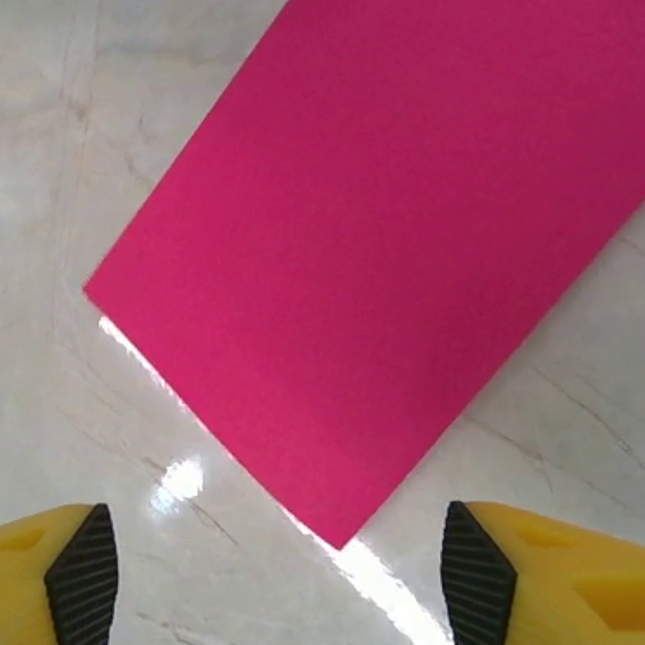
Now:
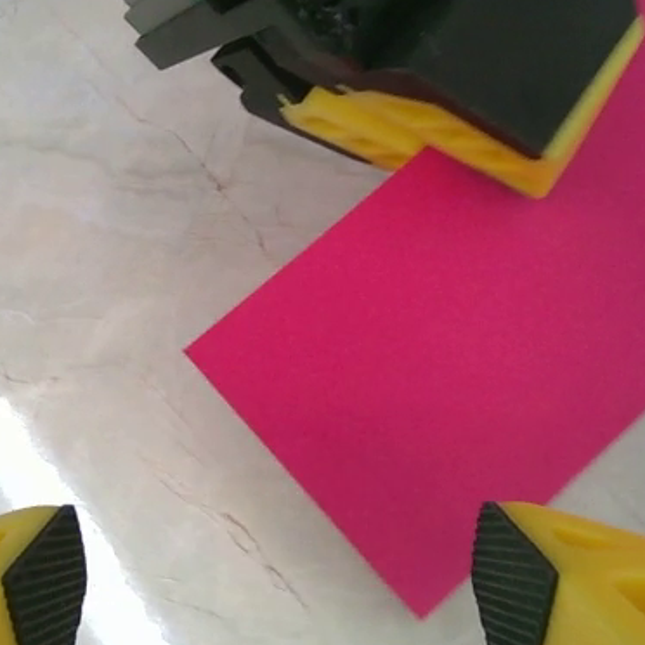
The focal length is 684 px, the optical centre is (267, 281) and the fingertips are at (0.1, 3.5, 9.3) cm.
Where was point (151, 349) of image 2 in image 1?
[50, 303]
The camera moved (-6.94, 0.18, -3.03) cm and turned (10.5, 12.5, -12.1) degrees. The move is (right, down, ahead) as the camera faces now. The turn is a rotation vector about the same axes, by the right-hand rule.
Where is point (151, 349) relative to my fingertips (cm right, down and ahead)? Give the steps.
Match in image 1: (50, 303)
Lens distortion: small
With the camera's turn undone = (50, 303) rotated by (-10.5, -12.5, 12.1) degrees = (-148, 370)
Shift in x = -148 - 151 = -299 px
Pixels from centre = -148 - 267 = -415 px
Depth = (focal length * move right - pixels from centre * move ahead) / shift = (684 * (-6.94) - (-415) * (-3.03)) / (-299) = (-4746.96 - 1257.45) / (-299) = -6004.41 / (-299) = 20.1 cm
Right of the camera = (x - centre x) * depth / focal length = (151 - 267) * 20.1 / 684 = -3.4 cm
Down from the camera = (y - centre y) * depth / focal length = (349 - 281) * 20.1 / 684 = 2.0 cm
Offset = (right, down, depth) - fingertips = (-3.4, 2.0, 20.1) - (0.1, 3.5, 9.3) = (-3.5, -1.5, 10.8) cm
Would closing now pinch that exact spot? no
